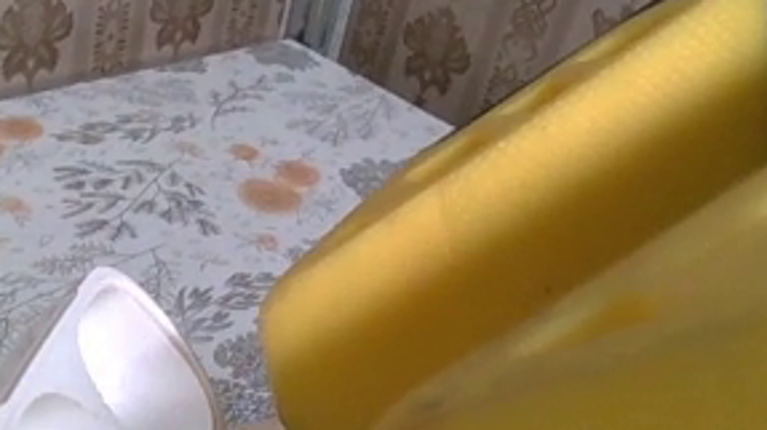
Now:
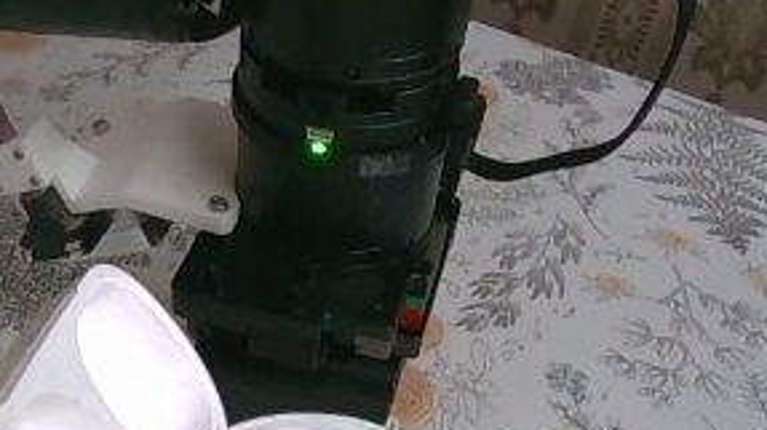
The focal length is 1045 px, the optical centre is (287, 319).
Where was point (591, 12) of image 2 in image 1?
out of view
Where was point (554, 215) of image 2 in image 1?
out of view
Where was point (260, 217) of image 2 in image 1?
hidden
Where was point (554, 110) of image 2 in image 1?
hidden
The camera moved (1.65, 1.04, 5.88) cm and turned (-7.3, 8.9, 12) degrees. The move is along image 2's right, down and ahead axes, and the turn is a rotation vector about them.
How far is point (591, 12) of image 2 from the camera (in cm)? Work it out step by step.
Same point in image 1: out of view, so can't triangulate
Estimated depth ~ 68.5 cm
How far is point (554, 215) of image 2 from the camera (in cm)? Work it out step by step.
Same point in image 1: out of view, so can't triangulate
Estimated depth ~ 49.9 cm
